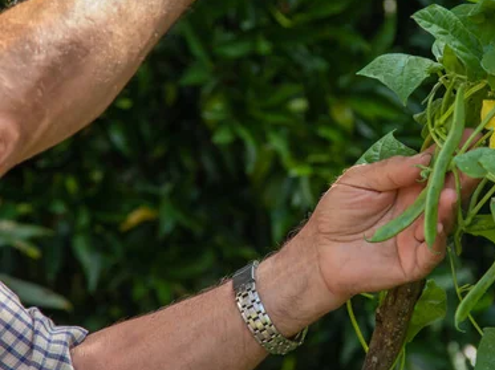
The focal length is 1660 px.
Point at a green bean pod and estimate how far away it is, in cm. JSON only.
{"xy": [443, 167], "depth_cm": 139.4}
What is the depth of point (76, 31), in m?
1.717
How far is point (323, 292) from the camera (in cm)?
176.8
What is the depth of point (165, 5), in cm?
176.7
